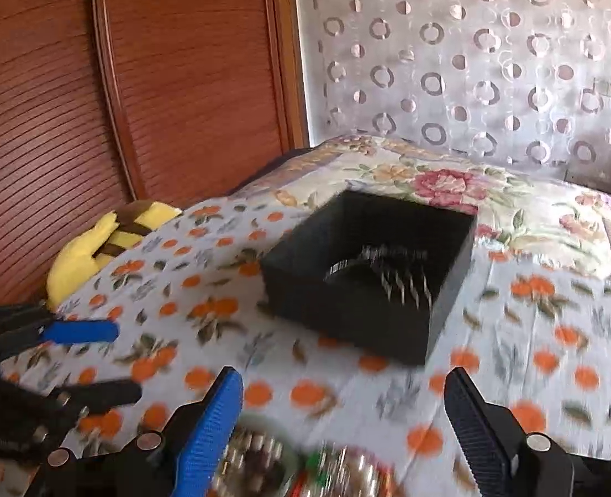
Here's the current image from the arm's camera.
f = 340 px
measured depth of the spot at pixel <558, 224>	791 mm
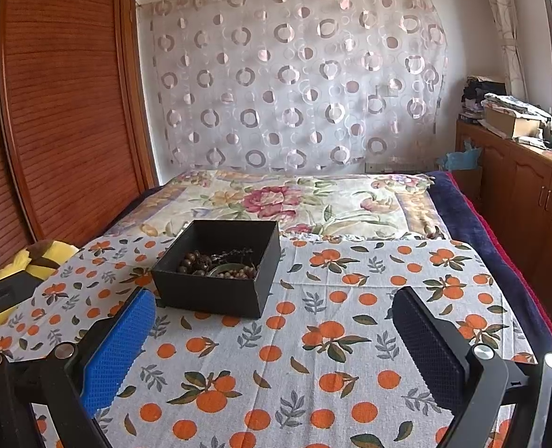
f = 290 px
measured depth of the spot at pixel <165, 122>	2189 mm
